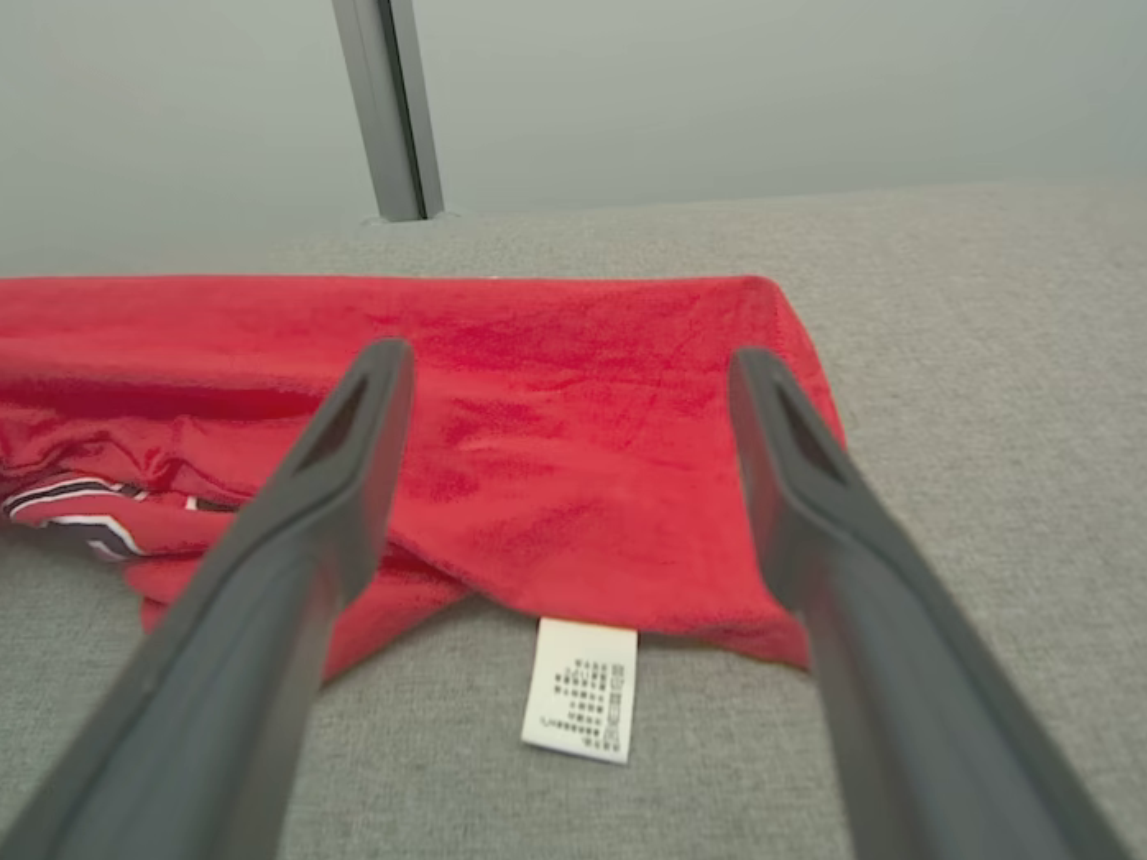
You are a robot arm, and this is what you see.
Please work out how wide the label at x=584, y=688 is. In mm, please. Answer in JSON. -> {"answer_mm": 25}
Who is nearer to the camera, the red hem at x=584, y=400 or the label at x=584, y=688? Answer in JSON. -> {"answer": "label"}
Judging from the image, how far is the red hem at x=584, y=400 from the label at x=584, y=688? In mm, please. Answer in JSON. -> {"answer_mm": 90}
